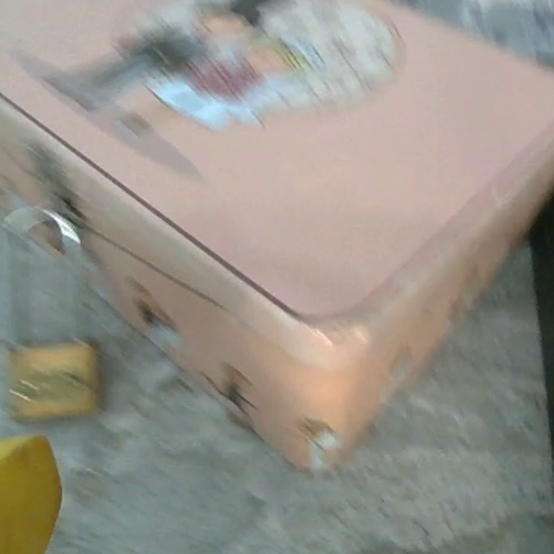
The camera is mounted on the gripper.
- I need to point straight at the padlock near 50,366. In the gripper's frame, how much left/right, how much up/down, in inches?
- Left: 4 in; down: 2 in
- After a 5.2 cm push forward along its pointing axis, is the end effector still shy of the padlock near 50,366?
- Yes
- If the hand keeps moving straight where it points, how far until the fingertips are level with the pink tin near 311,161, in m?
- Roughly 0.12 m
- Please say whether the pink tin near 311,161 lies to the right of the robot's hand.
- No
